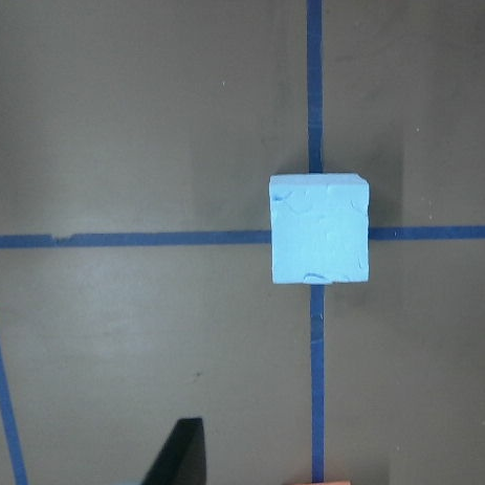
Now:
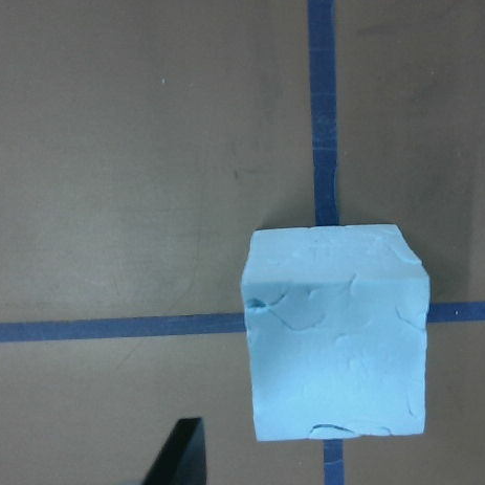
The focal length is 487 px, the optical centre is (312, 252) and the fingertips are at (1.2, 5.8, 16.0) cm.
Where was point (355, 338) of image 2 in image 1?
[329, 220]
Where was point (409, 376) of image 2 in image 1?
[358, 243]
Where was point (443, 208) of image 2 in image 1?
[385, 165]
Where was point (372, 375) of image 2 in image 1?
[338, 242]
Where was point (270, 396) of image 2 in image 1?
[282, 253]
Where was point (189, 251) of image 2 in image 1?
[230, 189]
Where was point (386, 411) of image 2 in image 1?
[346, 265]
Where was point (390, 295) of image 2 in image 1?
[348, 194]
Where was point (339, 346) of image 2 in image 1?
[321, 224]
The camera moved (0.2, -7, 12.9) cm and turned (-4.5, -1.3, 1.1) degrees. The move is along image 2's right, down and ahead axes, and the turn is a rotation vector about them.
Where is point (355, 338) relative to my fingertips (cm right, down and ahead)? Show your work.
Match in image 1: (329, 220)
Lens distortion: small
Corrected for the turn = (329, 220) rotated by (4.5, 1.3, -1.1) degrees = (339, 181)
Disparity in y = 181 - 338 = -157 px
Pixels from centre = 181 - 252 = -71 px
Depth = (focal length * move down - pixels from centre * move ahead) / disparity = (487 * (-7) - (-71) * 12.9) / (-157) = (-3409 - (-915.9)) / (-157) = -2493.1 / (-157) = 15.9 cm
Right of the camera = (x - centre x) * depth / focal length = (355 - 312) * 15.9 / 487 = 1.4 cm
Down from the camera = (y - centre y) * depth / focal length = (338 - 252) * 15.9 / 487 = 2.8 cm
From the fingertips = (right, down, depth) - fingertips = (1.4, 2.8, 15.9) - (1.2, 5.8, 16.0) = (0.2, -3.0, -0.1) cm
Between the fingers? no
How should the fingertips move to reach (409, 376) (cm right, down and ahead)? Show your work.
Match in image 1: (358, 243)
Lens distortion: small
Corrected for the turn = (358, 243) rotated by (4.5, 1.3, -1.1) degrees = (369, 204)
Disparity in y = 204 - 376 = -172 px
Pixels from centre = 204 - 252 = -48 px
Depth = (focal length * move down - pixels from centre * move ahead) / disparity = (487 * (-7) - (-48) * 12.9) / (-172) = (-3409 - (-619.2)) / (-172) = -2789.8 / (-172) = 16.2 cm
Right of the camera = (x - centre x) * depth / focal length = (409 - 312) * 16.2 / 487 = 3.2 cm
Down from the camera = (y - centre y) * depth / focal length = (376 - 252) * 16.2 / 487 = 4.1 cm
From the fingertips = (right, down, depth) - fingertips = (3.2, 4.1, 16.2) - (1.2, 5.8, 16.0) = (2.0, -1.7, 0.2) cm
Between the fingers? maybe
